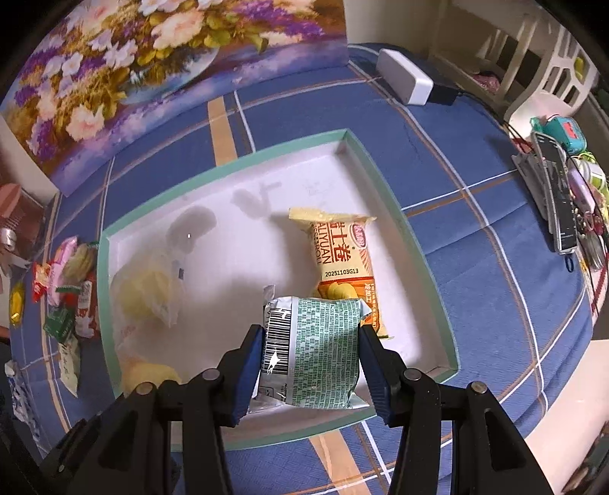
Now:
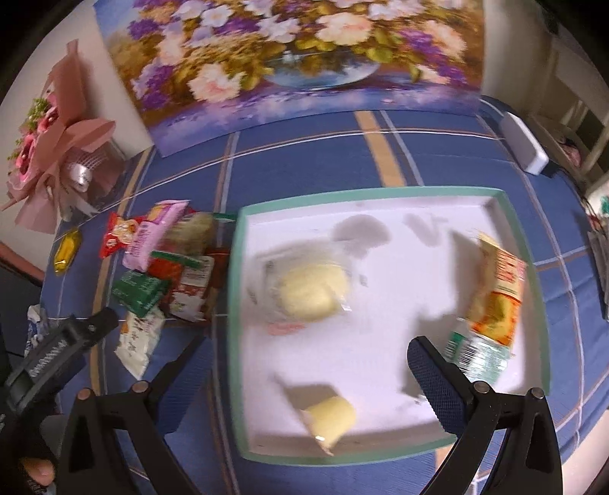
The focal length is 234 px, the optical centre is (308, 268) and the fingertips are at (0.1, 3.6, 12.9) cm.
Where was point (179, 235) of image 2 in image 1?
[69, 269]
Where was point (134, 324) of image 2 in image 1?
[62, 351]
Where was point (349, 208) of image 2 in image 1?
[180, 204]
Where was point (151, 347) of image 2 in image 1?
[77, 366]
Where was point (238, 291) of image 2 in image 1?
[104, 306]
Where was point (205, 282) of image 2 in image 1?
[89, 303]
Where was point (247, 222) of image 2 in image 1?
[109, 243]
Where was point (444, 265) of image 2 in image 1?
[271, 235]
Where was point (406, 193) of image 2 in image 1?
[227, 170]
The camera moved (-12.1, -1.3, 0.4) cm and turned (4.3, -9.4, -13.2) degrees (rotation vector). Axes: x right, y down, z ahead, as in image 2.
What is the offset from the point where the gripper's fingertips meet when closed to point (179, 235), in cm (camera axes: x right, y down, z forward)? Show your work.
In image 1: (69, 269)
Lens distortion: too large to triangulate
Estimated depth ≈ 20.4 cm
Right of the camera ≈ -12.7 cm
Down from the camera ≈ -3.3 cm
Offset = (right, down, depth) − fingertips = (-12.7, -3.3, 20.4) − (0.1, 3.6, 12.9) = (-12.8, -6.9, 7.5) cm
Would closing now pinch that exact spot? no
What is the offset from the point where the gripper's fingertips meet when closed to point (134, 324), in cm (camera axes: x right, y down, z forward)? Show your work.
In image 1: (62, 351)
Lens distortion: too large to triangulate
Estimated depth ≈ 20.5 cm
Right of the camera ≈ -19.6 cm
Down from the camera ≈ 6.4 cm
Offset = (right, down, depth) − fingertips = (-19.6, 6.4, 20.5) − (0.1, 3.6, 12.9) = (-19.7, 2.8, 7.6) cm
Would closing now pinch that exact spot? no
